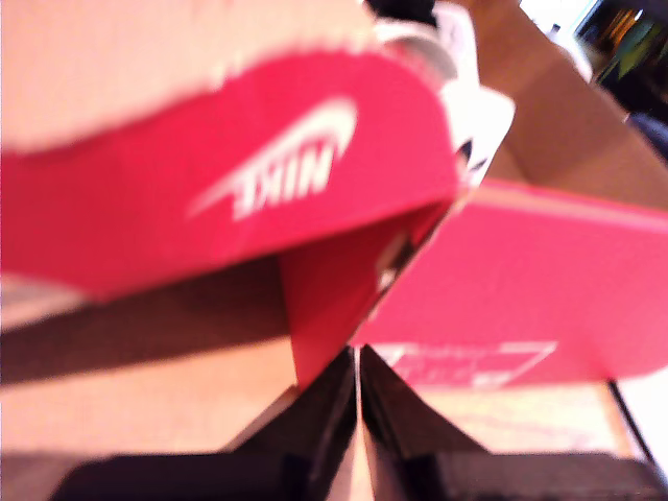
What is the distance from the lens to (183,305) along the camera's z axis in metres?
0.194

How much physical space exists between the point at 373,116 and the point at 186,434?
5.31 inches

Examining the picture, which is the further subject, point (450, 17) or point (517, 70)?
point (517, 70)

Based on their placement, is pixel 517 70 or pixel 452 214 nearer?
pixel 452 214

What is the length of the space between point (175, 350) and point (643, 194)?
0.286m

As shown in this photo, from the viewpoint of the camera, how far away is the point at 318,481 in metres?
0.078

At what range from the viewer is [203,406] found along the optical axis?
0.562ft

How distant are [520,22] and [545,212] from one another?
13.20 inches

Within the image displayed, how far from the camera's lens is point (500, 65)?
15.73 inches

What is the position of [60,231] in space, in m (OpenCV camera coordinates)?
(-0.047, -0.005, 0.078)

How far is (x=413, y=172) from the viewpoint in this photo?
8.8 centimetres

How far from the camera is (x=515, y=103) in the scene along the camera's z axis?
38.7 centimetres

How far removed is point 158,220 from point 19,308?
0.135 ft

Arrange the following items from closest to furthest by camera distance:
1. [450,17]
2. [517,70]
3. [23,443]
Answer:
[23,443], [450,17], [517,70]

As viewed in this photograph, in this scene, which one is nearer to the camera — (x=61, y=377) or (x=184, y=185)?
(x=184, y=185)

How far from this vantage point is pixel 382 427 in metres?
0.091

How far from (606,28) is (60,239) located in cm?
70.9

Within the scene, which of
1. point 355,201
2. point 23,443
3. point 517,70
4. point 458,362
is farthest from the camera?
point 517,70

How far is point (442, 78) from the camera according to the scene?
23.1 cm

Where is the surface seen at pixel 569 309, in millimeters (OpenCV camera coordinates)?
(78, 17, 166)

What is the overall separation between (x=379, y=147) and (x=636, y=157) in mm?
287

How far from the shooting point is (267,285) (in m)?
0.218

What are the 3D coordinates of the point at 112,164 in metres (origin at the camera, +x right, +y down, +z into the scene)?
(-0.035, -0.014, 0.071)
